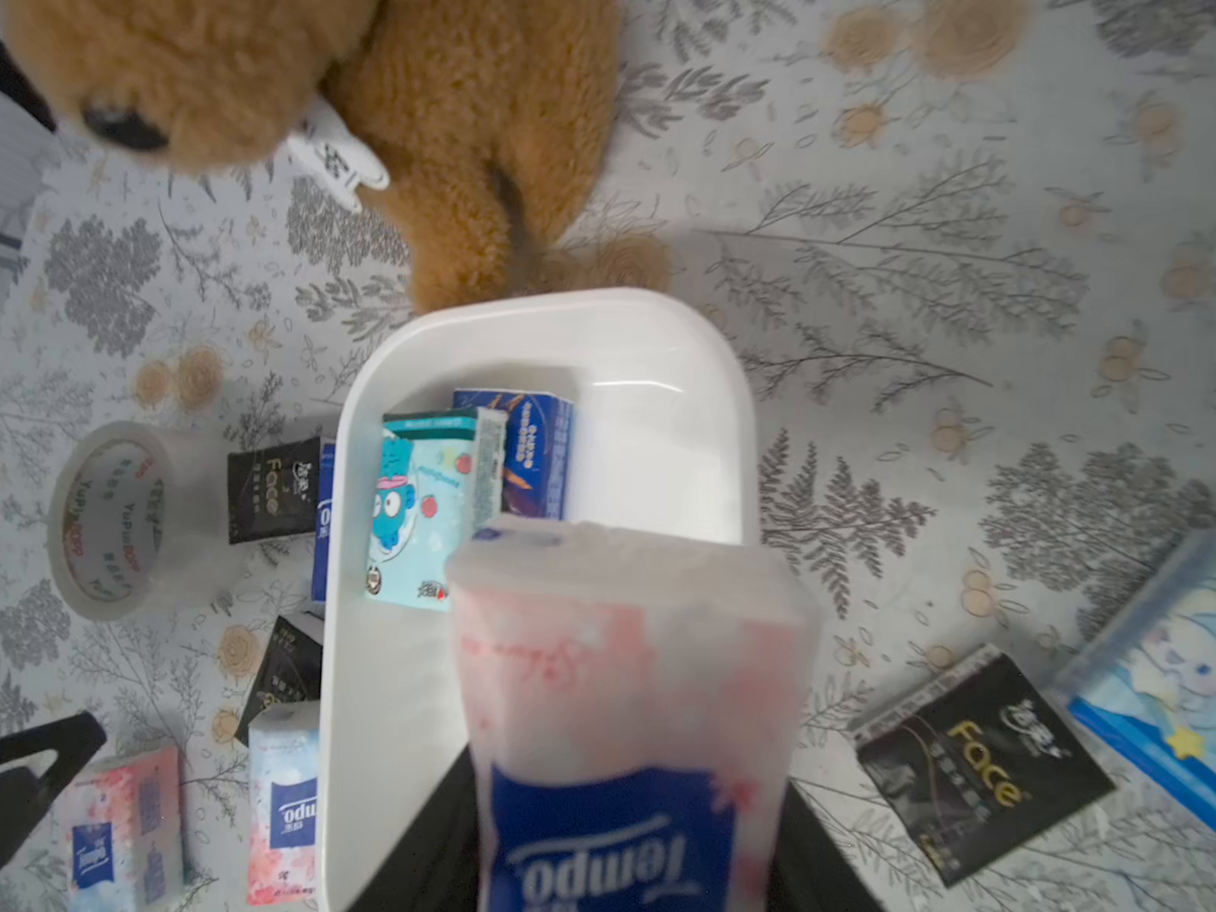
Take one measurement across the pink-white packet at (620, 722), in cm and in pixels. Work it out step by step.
Actual span ≈ 4.2 cm
Edge pixels: (467, 722), (796, 722)
Span in pixels = 796 − 467 = 329 px
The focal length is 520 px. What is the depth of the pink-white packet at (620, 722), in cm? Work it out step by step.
Depth = focal length × actual span ÷ span in pixels = 520 × 4.2 ÷ 329 = 6.6 cm
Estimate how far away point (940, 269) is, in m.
0.21
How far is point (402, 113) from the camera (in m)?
0.18
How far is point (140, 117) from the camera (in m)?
0.13
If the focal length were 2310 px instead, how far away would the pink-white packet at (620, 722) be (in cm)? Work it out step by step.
Depth = focal length × actual span ÷ span in pixels = 2310 × 4.2 ÷ 329 = 29.5 cm
